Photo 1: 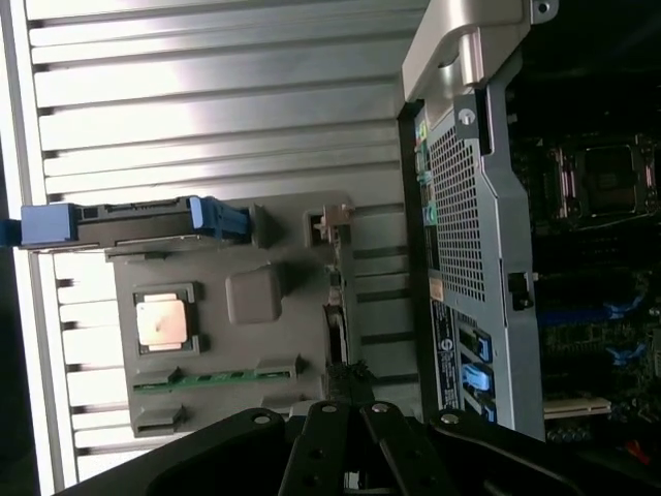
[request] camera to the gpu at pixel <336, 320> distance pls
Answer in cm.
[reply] 29.9 centimetres from the camera.
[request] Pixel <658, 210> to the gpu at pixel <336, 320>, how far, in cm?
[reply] Straight line: 30.4 centimetres.
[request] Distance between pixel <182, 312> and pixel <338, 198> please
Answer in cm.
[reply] Straight line: 17.0 centimetres.
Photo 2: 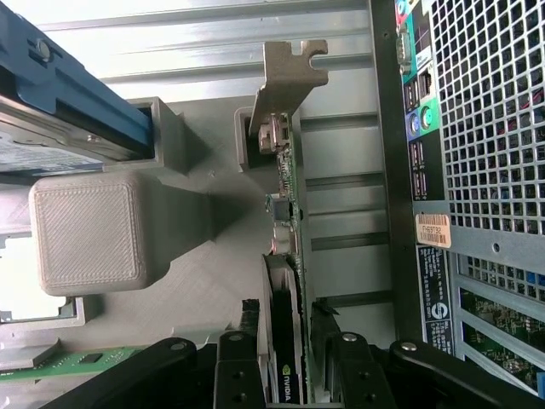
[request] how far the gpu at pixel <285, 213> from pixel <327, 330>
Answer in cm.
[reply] About 5.1 centimetres.
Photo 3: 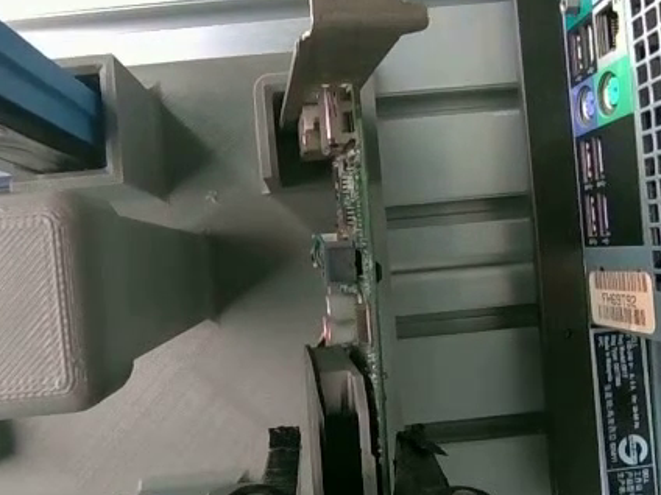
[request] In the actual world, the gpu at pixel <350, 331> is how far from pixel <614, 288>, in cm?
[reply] The distance is about 9.1 centimetres.
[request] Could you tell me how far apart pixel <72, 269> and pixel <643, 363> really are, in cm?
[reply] Just about 19.1 centimetres.
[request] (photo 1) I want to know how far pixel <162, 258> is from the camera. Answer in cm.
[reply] That's 36.5 centimetres.
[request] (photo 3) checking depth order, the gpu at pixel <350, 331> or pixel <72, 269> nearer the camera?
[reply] Pixel <72, 269> is nearer.
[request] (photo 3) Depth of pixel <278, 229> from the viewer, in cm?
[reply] Around 21.8 centimetres.
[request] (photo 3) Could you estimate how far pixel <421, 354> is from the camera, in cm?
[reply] It's about 22.2 centimetres away.
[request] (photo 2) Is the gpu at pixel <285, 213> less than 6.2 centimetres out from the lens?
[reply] no
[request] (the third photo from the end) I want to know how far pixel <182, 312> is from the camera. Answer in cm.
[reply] It's about 35.2 centimetres away.
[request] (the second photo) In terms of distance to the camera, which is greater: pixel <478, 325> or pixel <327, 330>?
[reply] Pixel <478, 325>.
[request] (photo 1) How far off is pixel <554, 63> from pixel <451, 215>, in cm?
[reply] It comes to 16.6 centimetres.
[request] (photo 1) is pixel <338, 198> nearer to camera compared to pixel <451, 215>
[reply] no
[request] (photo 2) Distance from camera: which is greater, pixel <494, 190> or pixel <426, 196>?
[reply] The farther one is pixel <426, 196>.
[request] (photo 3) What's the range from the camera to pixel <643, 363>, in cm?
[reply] Roughly 20.5 centimetres from the viewpoint.
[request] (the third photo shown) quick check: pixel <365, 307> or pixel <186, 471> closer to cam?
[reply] Pixel <365, 307>, it seems.
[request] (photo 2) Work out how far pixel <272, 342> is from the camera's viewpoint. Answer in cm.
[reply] Roughly 14.3 centimetres from the viewpoint.
